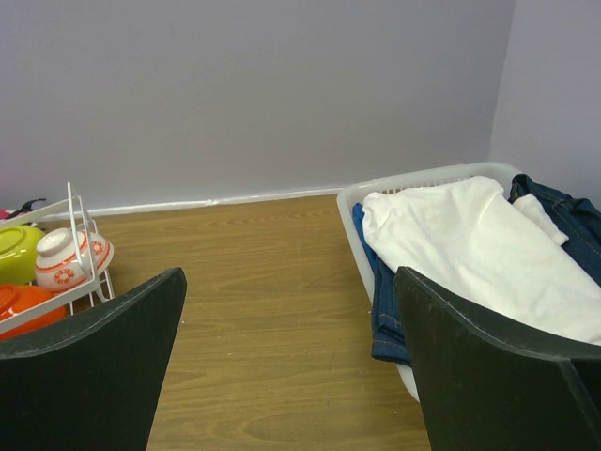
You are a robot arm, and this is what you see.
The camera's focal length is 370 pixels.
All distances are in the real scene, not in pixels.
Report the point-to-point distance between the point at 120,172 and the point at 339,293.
52.4 cm
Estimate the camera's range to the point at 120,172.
75.0 cm
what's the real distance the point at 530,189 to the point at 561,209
4.6 cm
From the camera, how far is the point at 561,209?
42.0 cm
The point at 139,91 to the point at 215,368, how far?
49.4 cm
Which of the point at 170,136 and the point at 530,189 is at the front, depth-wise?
the point at 530,189
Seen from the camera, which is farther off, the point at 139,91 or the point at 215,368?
the point at 139,91
